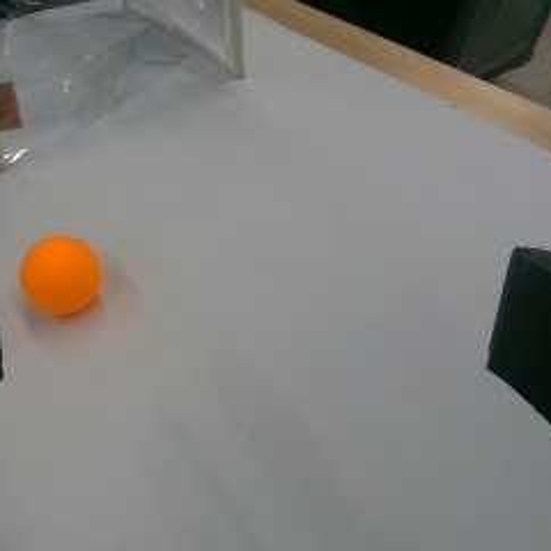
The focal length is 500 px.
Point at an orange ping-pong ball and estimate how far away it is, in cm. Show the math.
Location: (60, 265)
Opposite edges: (26, 257), (98, 293)
Size in pixels = √((98 - 26)² + (293 - 257)²) = 80 px
Physical size ≈ 3.8 cm
Distance from the camera = focal length × physical size / size in pixels = 500 × 3.8 / 80 = 23.8 cm
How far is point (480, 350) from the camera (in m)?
0.240
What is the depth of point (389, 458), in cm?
20.6
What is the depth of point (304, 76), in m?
0.438
